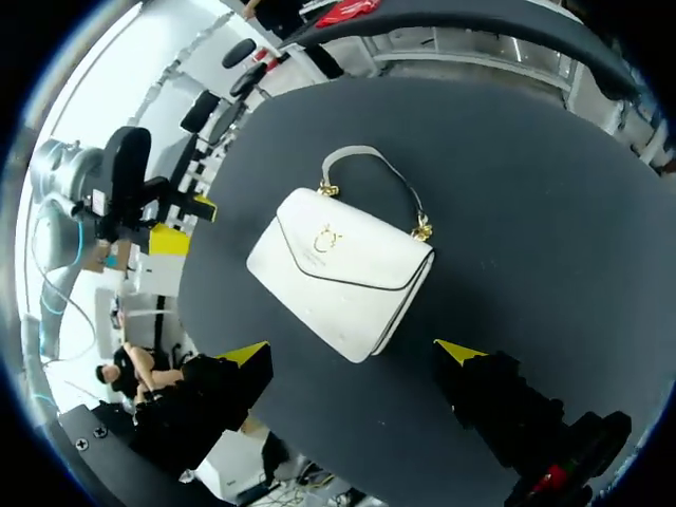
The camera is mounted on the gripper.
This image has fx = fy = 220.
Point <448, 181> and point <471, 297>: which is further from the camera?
point <448, 181>
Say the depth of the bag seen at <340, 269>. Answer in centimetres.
21.7
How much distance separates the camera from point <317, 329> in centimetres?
21.9
